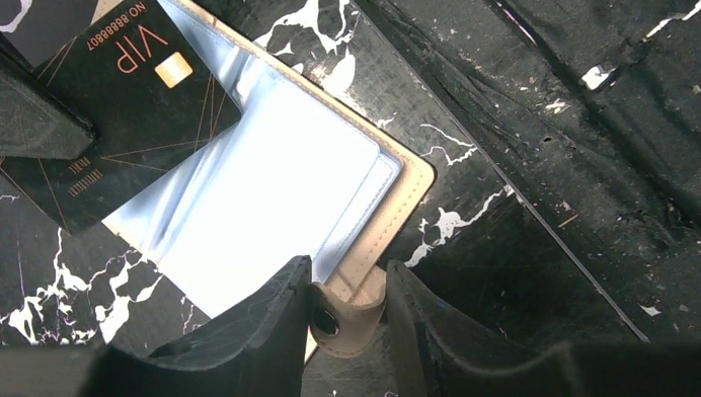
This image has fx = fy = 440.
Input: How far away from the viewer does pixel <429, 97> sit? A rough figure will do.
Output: 6 in
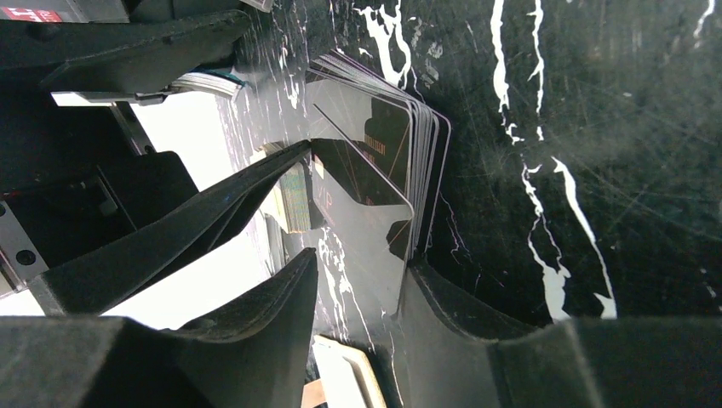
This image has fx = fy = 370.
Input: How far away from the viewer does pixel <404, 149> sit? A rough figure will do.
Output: 4 in
